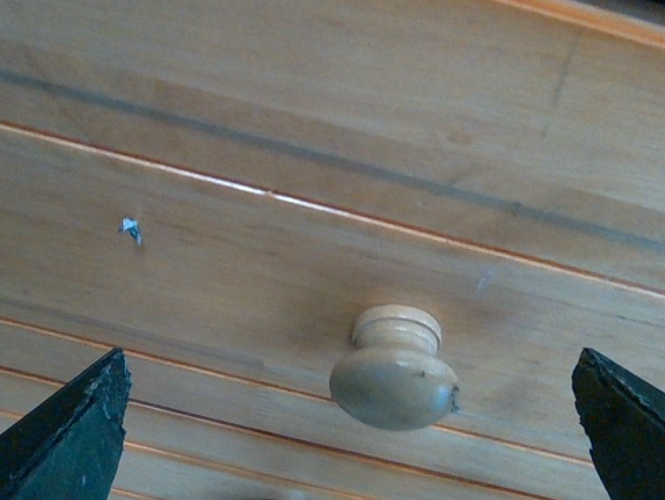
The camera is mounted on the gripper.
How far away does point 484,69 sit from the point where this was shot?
7.3 cm.
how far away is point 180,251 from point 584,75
7.6 cm.
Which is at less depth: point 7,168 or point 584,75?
Point 584,75.
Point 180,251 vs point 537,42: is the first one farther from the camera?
Yep.
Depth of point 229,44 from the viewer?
7.4 cm.
